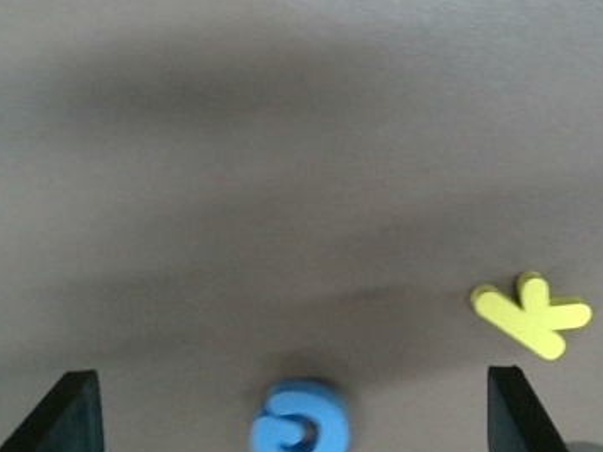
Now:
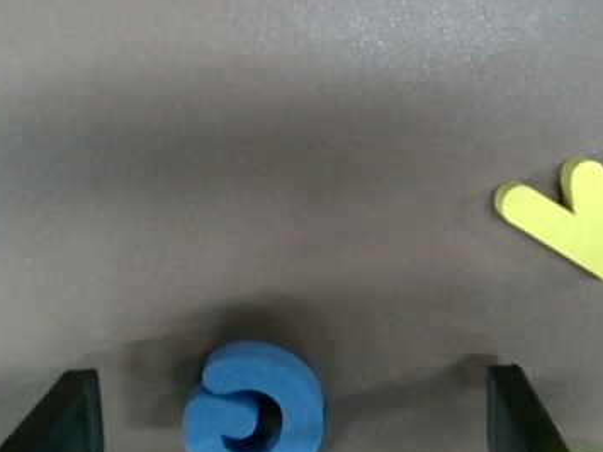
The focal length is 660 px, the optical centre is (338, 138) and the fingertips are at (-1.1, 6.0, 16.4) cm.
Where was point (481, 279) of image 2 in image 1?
[459, 348]
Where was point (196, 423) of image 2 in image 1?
[260, 434]
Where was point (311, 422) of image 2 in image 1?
[339, 436]
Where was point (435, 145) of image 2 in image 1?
[430, 252]
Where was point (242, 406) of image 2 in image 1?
[292, 424]
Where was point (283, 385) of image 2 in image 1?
[321, 411]
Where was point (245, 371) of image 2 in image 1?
[295, 401]
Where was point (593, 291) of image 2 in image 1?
[533, 362]
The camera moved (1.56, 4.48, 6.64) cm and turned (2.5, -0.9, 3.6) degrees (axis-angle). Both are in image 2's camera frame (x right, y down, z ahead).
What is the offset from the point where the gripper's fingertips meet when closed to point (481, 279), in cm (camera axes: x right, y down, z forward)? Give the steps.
Match in image 1: (459, 348)
Lens distortion: small
Without the rotation = (459, 348) rotated by (-2.5, 0.9, -3.6) degrees = (486, 372)
Shift in y = 372 - 279 = 93 px
Pixels from centre = 372 - 138 = 234 px
Depth = (focal length × move down - pixels from centre × move ahead) / shift = (660 × 4.48 - 234 × 6.64) / 93 = (2956.8 - 1553.76) / 93 = 1403.04 / 93 = 15.1 cm
Right of the camera = (x - centre x) × depth / focal length = (481 - 338) × 15.1 / 660 = 3.3 cm
Down from the camera = (y - centre y) × depth / focal length = (279 - 138) × 15.1 / 660 = 3.2 cm
From the fingertips = (right, down, depth) - fingertips = (3.3, 3.2, 15.1) - (-1.1, 6.0, 16.4) = (4.4, -2.8, -1.3) cm
Between the fingers? no
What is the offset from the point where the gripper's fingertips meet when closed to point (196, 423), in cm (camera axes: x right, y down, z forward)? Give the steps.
Match in image 1: (260, 434)
Lens distortion: small
Without the rotation = (260, 434) rotated by (-2.5, 0.9, -3.6) degrees = (289, 473)
Shift in x = 289 - 196 = 93 px
Pixels from centre = 289 - 338 = -49 px
Depth = (focal length × move right - pixels from centre × move ahead) / shift = (660 × 1.56 - (-49) × 6.64) / 93 = (1029.6 - (-325.36)) / 93 = 1354.96 / 93 = 14.6 cm
Right of the camera = (x - centre x) × depth / focal length = (196 - 338) × 14.6 / 660 = -3.1 cm
Down from the camera = (y - centre y) × depth / focal length = (423 - 138) × 14.6 / 660 = 6.3 cm
From the fingertips = (right, down, depth) - fingertips = (-3.1, 6.3, 14.6) - (-1.1, 6.0, 16.4) = (-2.0, 0.3, -1.8) cm
Between the fingers? maybe
